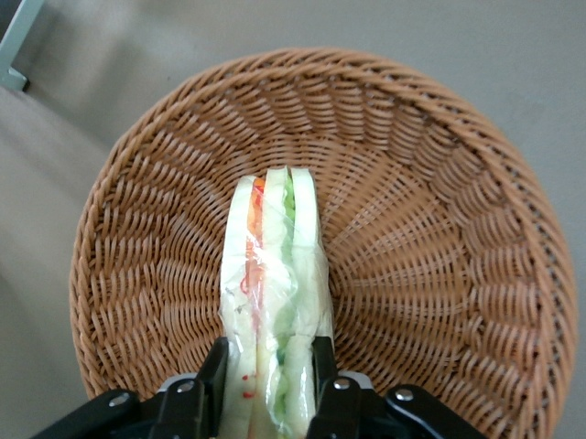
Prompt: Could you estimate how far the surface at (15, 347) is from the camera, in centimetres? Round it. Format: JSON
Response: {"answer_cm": 31}

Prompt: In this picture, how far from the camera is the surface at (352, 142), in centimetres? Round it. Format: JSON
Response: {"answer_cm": 24}

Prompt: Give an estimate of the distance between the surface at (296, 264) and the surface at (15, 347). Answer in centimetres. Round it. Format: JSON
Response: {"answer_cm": 30}

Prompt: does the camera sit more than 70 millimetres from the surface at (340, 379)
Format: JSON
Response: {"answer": true}

